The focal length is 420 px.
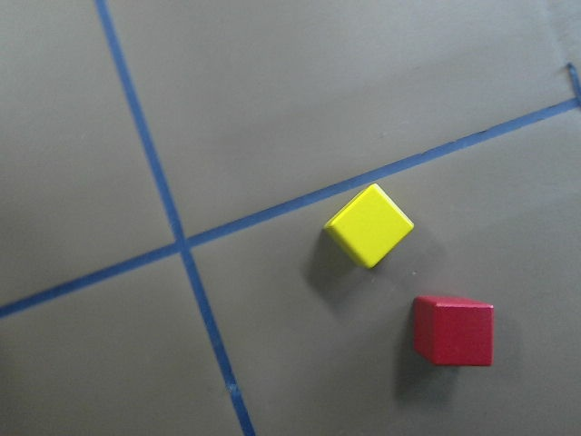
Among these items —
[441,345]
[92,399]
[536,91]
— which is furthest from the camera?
[536,91]

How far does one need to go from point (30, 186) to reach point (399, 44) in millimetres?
360

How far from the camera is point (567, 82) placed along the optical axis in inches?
15.86

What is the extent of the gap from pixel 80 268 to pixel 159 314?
8.0 centimetres

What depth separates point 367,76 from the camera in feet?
1.290

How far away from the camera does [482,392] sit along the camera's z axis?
0.382 metres

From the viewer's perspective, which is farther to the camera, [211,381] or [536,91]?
[536,91]

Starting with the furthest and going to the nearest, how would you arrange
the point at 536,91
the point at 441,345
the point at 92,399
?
the point at 536,91
the point at 92,399
the point at 441,345

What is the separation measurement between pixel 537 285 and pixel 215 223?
0.302 metres

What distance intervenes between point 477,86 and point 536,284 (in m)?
0.193

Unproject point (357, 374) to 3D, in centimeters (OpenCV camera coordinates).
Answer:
(5.9, 13.8, 37.7)

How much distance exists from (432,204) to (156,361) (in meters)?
0.284

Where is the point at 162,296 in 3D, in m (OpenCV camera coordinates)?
(-0.113, 0.067, 0.373)

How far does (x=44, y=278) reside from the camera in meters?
0.369

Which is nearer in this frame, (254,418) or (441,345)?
(441,345)

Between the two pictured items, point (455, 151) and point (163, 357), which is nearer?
point (163, 357)

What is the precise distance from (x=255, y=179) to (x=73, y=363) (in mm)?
226

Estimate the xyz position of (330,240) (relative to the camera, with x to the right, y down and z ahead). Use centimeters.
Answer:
(3.6, 1.8, 38.3)

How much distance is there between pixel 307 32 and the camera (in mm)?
393

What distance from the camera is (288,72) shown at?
0.390 meters

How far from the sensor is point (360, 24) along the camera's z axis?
15.58 inches

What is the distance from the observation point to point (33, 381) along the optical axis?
36.3 centimetres

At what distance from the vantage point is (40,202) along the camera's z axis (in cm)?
37.2
